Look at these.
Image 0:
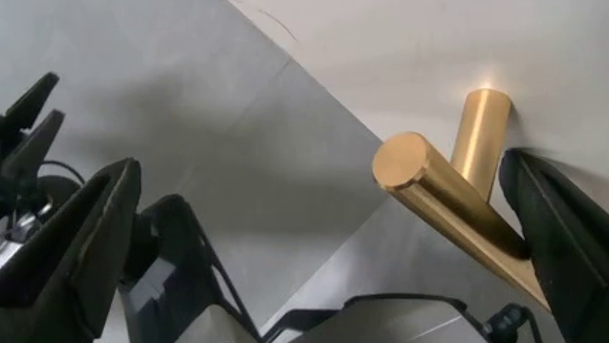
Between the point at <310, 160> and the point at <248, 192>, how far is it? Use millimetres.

133 mm

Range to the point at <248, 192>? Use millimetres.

871 mm

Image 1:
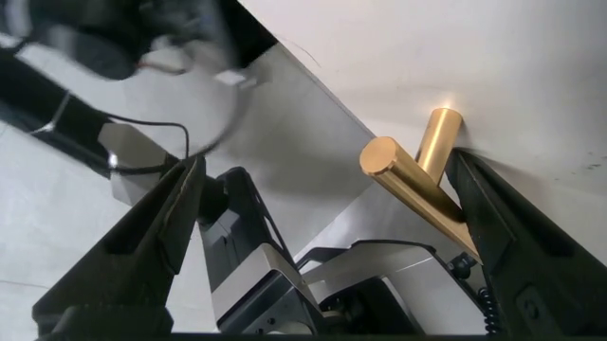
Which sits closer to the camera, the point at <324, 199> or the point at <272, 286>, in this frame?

The point at <272, 286>

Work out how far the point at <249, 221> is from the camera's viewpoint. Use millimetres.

560 mm

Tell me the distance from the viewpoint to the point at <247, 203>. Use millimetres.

585 mm

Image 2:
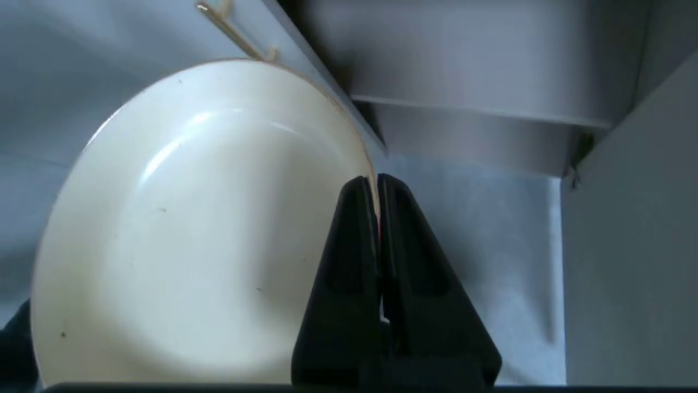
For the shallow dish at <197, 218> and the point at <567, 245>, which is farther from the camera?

The point at <567, 245>

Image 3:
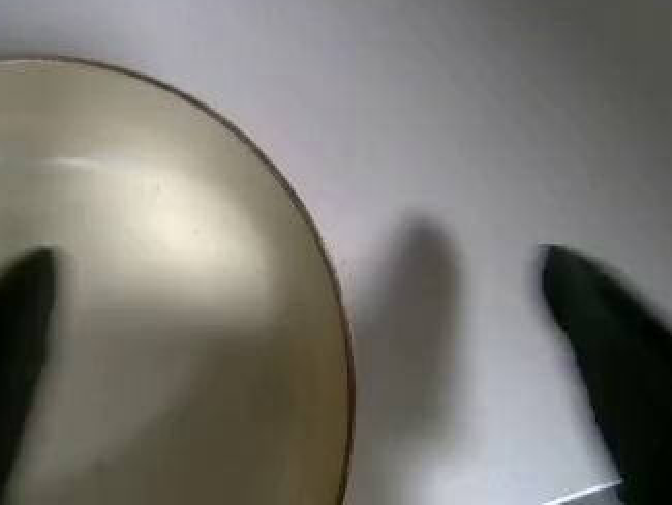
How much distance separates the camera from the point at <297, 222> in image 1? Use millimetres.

1031 mm

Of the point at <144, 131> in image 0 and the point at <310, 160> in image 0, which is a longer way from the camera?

The point at <310, 160> in image 0

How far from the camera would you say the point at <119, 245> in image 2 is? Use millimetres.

169 mm

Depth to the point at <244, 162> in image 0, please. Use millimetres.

824 mm

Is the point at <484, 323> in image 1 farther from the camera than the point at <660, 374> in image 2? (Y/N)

Y

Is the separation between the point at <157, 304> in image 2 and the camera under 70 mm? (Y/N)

N

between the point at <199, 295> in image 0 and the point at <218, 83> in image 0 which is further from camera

The point at <218, 83> in image 0

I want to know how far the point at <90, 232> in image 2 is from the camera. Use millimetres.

164 mm

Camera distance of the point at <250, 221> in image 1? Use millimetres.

558 mm

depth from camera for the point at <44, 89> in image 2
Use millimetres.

544 mm

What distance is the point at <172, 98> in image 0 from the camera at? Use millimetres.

729 mm

